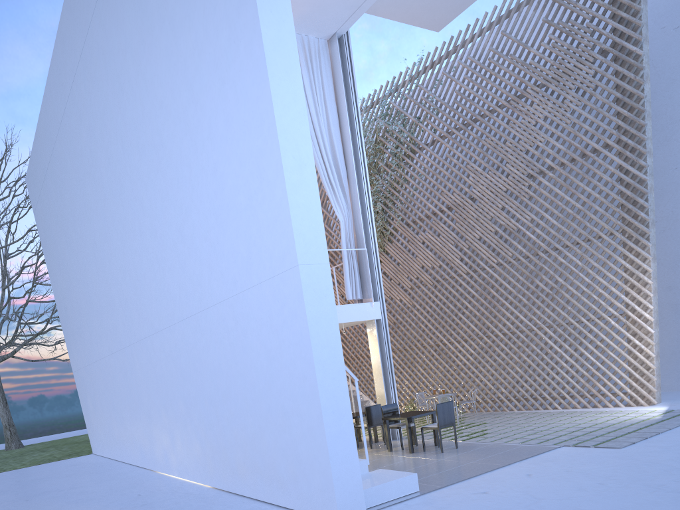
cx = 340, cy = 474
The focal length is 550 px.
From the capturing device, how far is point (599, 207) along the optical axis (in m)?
5.26

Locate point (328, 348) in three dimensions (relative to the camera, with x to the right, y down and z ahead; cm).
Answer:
(-6, -68, 292)

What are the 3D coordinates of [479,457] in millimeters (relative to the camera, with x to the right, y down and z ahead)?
(1062, -128, 4170)

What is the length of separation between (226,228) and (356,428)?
2.53 meters

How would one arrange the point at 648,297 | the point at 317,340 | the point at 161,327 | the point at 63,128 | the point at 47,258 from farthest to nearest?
1. the point at 47,258
2. the point at 63,128
3. the point at 648,297
4. the point at 161,327
5. the point at 317,340

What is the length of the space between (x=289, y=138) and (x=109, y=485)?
162 inches

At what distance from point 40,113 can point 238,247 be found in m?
5.43

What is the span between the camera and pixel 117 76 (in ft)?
13.9

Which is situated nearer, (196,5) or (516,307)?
(196,5)

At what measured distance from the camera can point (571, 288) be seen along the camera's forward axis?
222 inches

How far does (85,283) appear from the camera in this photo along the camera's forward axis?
6767 millimetres

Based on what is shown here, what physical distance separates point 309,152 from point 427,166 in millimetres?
4506

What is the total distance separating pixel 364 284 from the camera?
5.38 metres

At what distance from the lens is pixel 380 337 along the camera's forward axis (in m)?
5.49

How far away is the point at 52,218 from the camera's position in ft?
24.5

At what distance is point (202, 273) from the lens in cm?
378

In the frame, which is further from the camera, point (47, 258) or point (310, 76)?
point (47, 258)

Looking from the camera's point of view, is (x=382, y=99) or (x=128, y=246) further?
(x=382, y=99)

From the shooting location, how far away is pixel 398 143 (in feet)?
22.2

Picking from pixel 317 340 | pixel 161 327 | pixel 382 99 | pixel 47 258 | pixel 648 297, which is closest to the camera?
pixel 317 340

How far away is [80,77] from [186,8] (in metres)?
2.61

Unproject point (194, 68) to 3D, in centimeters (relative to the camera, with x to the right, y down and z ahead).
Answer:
(-85, -237, 319)

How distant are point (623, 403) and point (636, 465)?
2.85 meters
